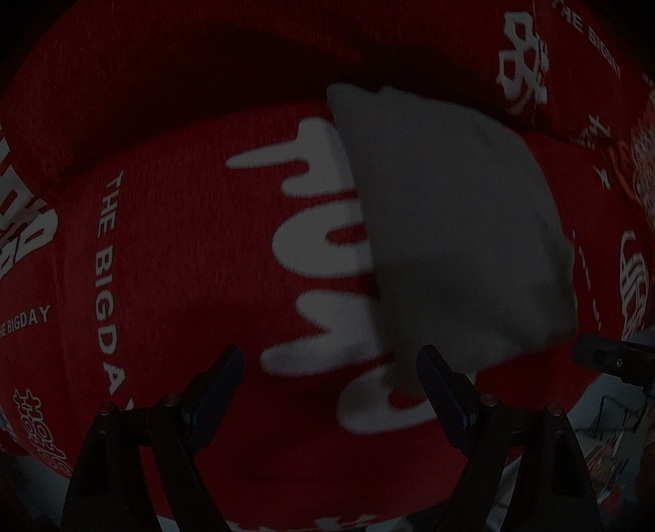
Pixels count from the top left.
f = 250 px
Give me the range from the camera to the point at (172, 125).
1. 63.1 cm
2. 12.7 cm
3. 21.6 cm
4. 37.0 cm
3.
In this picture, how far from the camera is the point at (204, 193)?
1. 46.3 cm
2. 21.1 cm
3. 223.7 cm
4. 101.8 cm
2.
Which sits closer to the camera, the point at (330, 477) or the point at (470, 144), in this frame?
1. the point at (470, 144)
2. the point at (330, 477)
2.
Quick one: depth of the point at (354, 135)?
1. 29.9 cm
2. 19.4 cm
2.
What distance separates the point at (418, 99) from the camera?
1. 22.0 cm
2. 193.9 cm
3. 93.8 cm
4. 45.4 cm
1.
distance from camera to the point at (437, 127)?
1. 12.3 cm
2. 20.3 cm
2.
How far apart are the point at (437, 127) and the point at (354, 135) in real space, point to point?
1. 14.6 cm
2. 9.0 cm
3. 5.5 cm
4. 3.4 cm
2.
